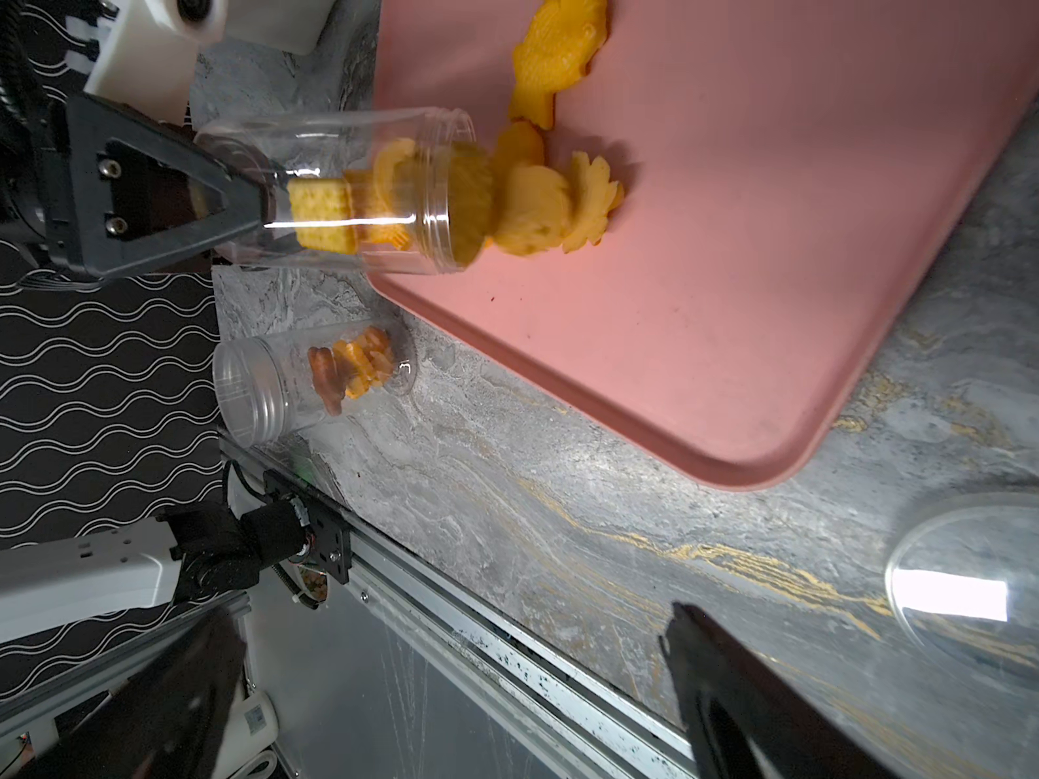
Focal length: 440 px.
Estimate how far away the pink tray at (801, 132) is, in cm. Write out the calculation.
True size ≈ 15.2 cm
Edges: (594, 61), (927, 267)
Size in pixels = √((927 − 594)² + (267 − 61)²) = 392 px
Depth = focal length × true size ÷ size in pixels = 440 × 15.2 ÷ 392 = 17.1 cm
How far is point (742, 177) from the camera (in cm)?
17.5
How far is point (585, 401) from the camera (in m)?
0.238
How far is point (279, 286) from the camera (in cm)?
49.5
